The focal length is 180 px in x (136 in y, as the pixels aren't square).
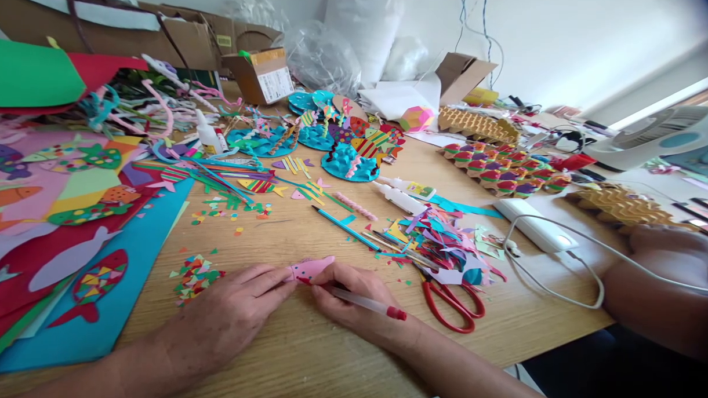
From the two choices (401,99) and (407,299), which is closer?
(407,299)

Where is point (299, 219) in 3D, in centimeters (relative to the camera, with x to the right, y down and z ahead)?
(-8.8, 4.3, 27.6)

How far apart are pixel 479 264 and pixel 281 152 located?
0.437m

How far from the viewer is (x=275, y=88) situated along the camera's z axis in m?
0.460

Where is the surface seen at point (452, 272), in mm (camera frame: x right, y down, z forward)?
(133, 136, 281)

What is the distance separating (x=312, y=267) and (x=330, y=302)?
7.0cm

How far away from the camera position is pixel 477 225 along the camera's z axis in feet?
1.322

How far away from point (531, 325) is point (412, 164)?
428mm

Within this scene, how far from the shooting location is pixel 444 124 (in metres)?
0.702

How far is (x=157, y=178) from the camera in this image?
0.747 feet

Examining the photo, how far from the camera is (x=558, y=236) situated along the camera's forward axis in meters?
0.415

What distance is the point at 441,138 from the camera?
0.674 m

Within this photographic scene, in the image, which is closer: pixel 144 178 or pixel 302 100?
pixel 144 178

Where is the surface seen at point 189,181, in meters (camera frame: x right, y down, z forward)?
(-0.266, -0.037, 0.251)

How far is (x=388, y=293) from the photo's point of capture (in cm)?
19.2

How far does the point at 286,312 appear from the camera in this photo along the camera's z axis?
0.190 m

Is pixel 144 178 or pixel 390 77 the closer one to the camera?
pixel 144 178

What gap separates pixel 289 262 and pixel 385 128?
1.222 ft

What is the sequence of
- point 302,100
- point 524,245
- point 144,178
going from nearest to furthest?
1. point 144,178
2. point 524,245
3. point 302,100

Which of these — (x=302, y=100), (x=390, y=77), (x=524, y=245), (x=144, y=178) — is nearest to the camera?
(x=144, y=178)

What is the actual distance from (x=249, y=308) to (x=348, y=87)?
32.34 inches

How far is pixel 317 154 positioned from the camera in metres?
0.409

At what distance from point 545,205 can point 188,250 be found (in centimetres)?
77.9
